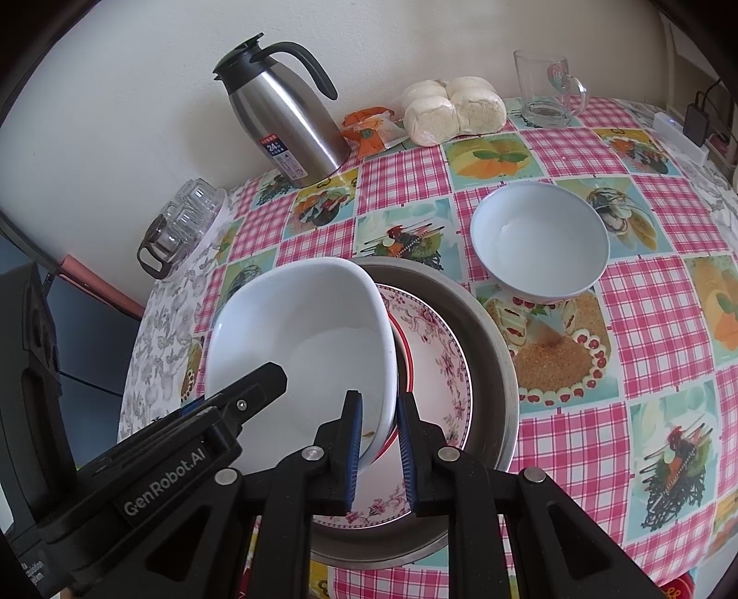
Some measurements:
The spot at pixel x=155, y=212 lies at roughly 25.2 in from the camera.
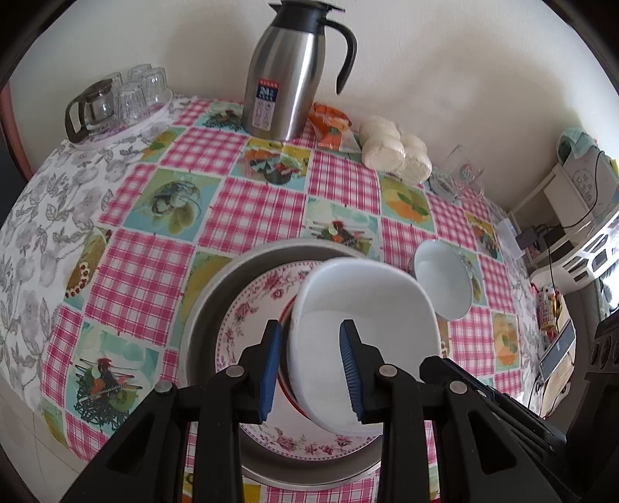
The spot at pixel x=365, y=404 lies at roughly 2.5 in from the camera.
